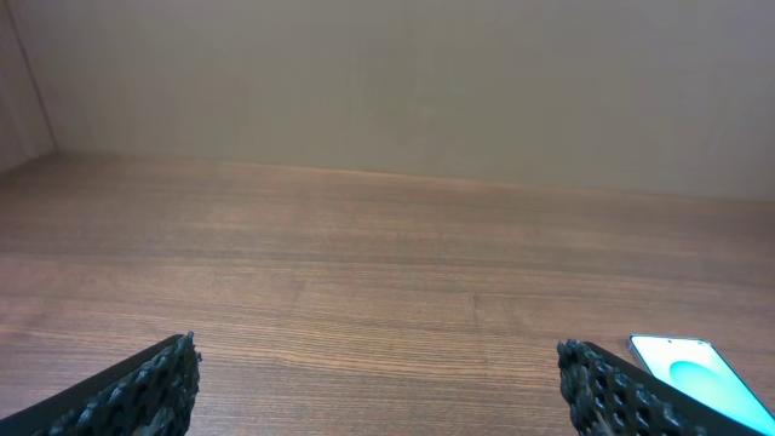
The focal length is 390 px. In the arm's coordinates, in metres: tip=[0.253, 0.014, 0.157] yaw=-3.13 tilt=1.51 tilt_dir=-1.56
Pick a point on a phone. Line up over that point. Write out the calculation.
Phone: pixel (682, 361)
Where the gripper would land: below the image
Gap right in the image ≈ 0.255 m
Gap up in the image ≈ 0.157 m
Image right, in the arm's axes = (cos(yaw), sin(yaw)) = (cos(-3.13), sin(-3.13)) = (-1.000, -0.012)
Image up, in the arm's axes = (-sin(yaw), cos(yaw)) = (0.012, -1.000)
Move = gap right · image right + gap up · image up = 0.255 · (-1.000, -0.012) + 0.157 · (0.012, -1.000) = (-0.253, -0.160) m
Target = tip + move = (0.253, 0.014) + (-0.253, -0.160) = (0.000, -0.146) m
Length of the move = √((-0.253)² + (-0.160)²) = 0.299 m
Already lined up (within 0.02 m)? 0.299 ≥ 0.02, so no
